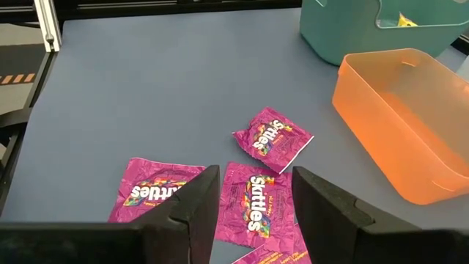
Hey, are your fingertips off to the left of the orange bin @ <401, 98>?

yes

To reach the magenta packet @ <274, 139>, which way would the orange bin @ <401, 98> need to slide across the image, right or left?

left

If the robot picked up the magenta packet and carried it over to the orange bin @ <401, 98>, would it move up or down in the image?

up

